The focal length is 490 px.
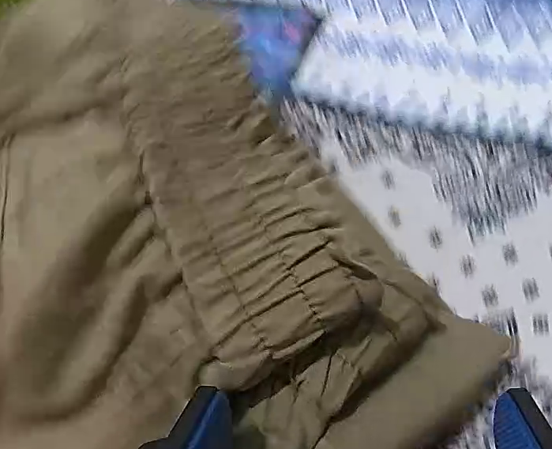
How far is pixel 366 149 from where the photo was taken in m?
0.229

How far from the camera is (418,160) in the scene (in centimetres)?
22.1

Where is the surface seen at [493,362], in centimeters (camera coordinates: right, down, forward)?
(6.8, 4.3, 13.9)

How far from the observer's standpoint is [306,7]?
281mm

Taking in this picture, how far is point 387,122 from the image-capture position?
23.3 cm

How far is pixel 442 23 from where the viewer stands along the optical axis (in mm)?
256

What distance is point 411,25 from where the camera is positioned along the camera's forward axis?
0.259m

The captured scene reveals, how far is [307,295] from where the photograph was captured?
13.3 cm

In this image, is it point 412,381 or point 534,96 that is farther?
point 534,96

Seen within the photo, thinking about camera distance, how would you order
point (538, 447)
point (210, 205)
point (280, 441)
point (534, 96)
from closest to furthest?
point (538, 447) < point (280, 441) < point (210, 205) < point (534, 96)

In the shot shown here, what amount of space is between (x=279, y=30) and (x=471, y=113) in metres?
0.123

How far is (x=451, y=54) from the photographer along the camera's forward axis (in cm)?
24.4

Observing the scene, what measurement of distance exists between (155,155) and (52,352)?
0.075 m

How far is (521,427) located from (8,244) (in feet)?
0.572

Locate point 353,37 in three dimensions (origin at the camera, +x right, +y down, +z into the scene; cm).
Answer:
(4.1, -10.7, 26.3)

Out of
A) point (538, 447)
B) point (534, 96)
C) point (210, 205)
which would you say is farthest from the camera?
point (534, 96)

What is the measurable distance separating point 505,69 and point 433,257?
117 mm

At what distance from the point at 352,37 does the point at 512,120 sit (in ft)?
0.336

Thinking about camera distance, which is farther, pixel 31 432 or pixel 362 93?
pixel 362 93

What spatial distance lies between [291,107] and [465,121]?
87mm

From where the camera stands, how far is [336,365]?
0.130 m

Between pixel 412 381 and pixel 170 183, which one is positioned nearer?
pixel 412 381

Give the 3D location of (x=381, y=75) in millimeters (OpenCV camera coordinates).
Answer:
(54, -80, 247)
